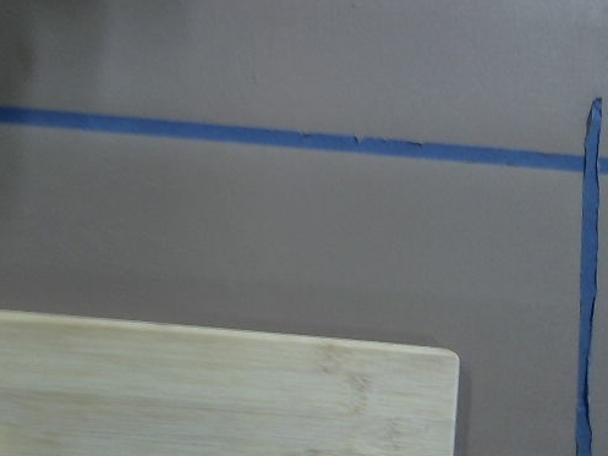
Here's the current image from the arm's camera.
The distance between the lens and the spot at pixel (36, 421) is 284 millimetres.
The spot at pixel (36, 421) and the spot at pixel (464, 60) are 300 millimetres apart.
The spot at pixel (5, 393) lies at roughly 284 millimetres from the camera.
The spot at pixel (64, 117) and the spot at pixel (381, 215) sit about 184 millimetres from each other.
